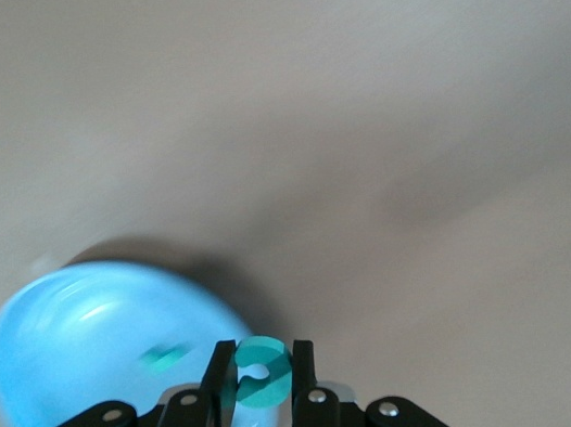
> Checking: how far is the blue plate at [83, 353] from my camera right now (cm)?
29.5 centimeters
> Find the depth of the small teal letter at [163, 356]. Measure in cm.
28.8 centimeters
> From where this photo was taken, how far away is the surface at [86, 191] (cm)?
26.4 centimeters
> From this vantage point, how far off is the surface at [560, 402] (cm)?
27.2 centimeters
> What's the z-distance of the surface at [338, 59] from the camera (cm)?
22.3 centimeters
